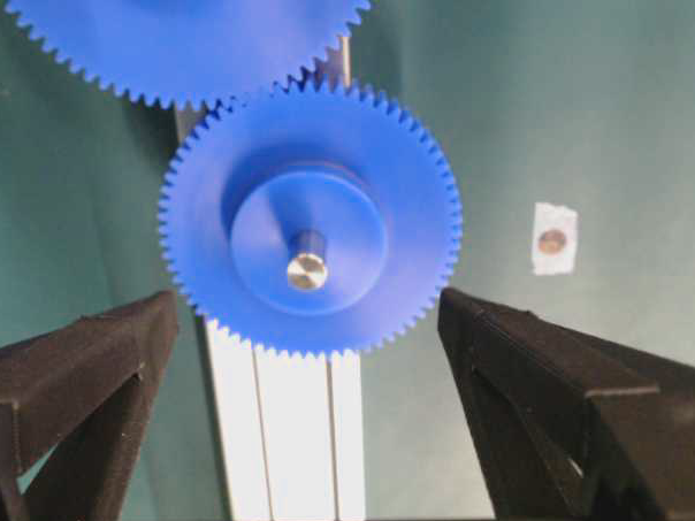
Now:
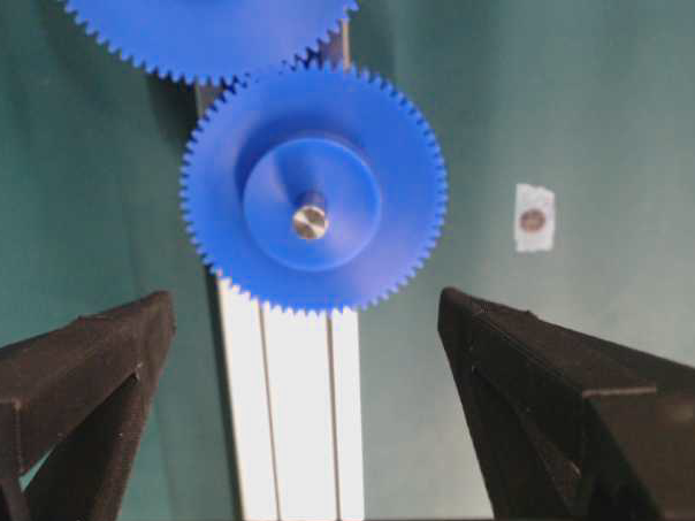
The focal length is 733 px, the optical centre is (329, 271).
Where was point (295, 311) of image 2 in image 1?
[290, 353]
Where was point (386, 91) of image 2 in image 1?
[393, 116]
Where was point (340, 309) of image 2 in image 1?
[340, 352]
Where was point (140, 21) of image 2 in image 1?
[106, 38]
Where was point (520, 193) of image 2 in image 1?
[539, 212]
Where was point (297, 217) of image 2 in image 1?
[291, 269]
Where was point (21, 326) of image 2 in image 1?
out of view
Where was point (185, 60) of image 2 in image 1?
[160, 83]
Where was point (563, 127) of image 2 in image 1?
[587, 140]
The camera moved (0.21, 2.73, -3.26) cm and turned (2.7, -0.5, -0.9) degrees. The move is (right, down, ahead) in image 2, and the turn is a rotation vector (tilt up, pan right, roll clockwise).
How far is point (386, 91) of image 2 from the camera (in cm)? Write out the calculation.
Same point in image 1: (393, 116)
Lens distortion: small
With the camera's turn undone = (393, 116) rotated by (-2.7, 0.5, 0.9) degrees = (401, 153)
Disparity in y = 153 - 91 = 62 px
Pixels from centre = 153 - 271 = -118 px
Depth = (focal length * move down - pixels from centre * move ahead) / disparity = (733 * 2.73 - (-118) * (-3.26)) / 62 = (2001.09 - 384.68) / 62 = 1616.41 / 62 = 26.1 cm
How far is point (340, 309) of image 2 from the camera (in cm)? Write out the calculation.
Same point in image 1: (340, 352)
Lens distortion: small
With the camera's turn undone = (340, 352) rotated by (-2.7, 0.5, 0.9) degrees = (345, 387)
Disparity in y = 387 - 309 = 78 px
Pixels from centre = 387 - 271 = 116 px
Depth = (focal length * move down - pixels from centre * move ahead) / disparity = (733 * 2.73 - 116 * (-3.26)) / 78 = (2001.09 - (-378.16)) / 78 = 2379.25 / 78 = 30.5 cm
